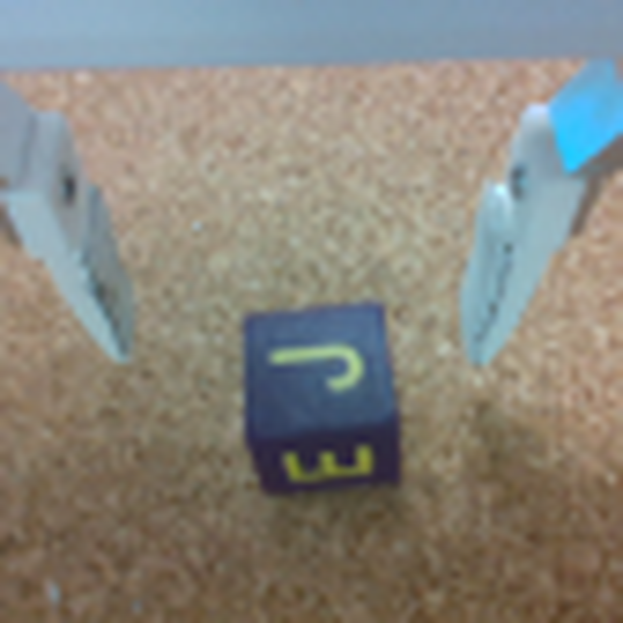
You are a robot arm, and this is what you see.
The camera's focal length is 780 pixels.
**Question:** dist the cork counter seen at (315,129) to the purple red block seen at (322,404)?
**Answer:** About 13.3 cm

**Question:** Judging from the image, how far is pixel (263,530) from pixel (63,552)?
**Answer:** About 5.3 cm

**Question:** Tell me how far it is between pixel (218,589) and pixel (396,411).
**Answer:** About 6.5 cm

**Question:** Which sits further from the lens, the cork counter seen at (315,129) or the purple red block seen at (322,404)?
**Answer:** The cork counter

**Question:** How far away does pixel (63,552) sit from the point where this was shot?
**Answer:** About 20.5 cm

